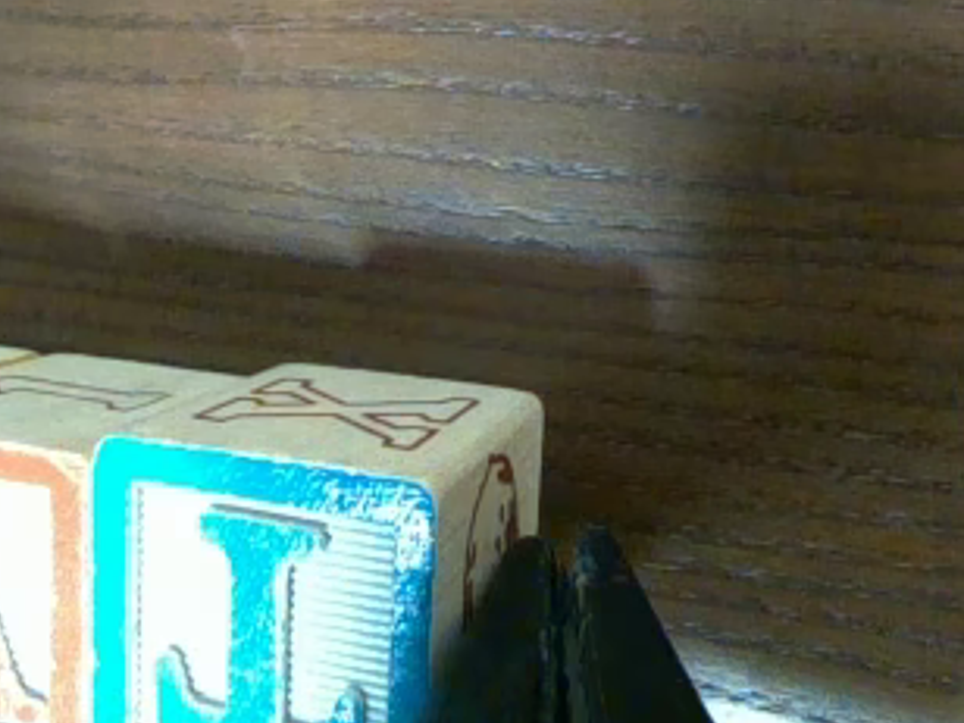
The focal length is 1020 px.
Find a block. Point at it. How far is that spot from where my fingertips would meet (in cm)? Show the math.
Where the fingertips would meet: at (539, 619), depth ≈ 9.5 cm
Block: at (317, 499), depth ≈ 7.5 cm
Forward = object depth - fingertip depth = 7.5 - 9.5 = -2.0 cm
Right of the fingertips ≈ -1.6 cm
Down from the fingertips ≈ -1.6 cm
Distance = √(forward² + right² + down²) = √((-2.0)² + (-1.6)² + (-1.6)²) = 3.0 cm
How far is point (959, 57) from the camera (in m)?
0.090
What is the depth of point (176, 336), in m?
0.113
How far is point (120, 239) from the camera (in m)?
0.114
